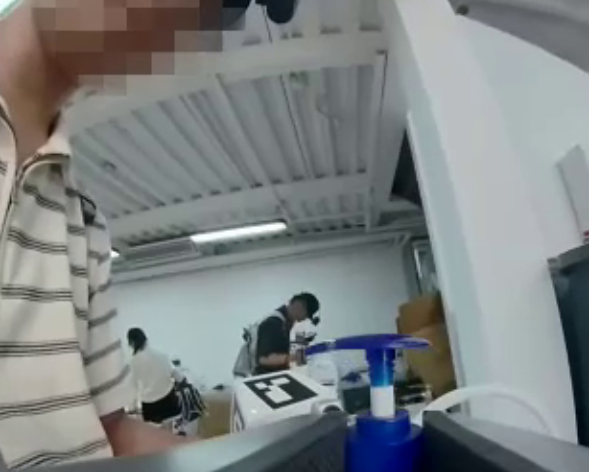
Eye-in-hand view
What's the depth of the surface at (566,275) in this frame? approximately 57.0 cm
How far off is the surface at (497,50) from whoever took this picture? approximately 193.2 cm
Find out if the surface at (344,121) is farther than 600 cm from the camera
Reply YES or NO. NO
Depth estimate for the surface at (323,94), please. approximately 216.2 cm
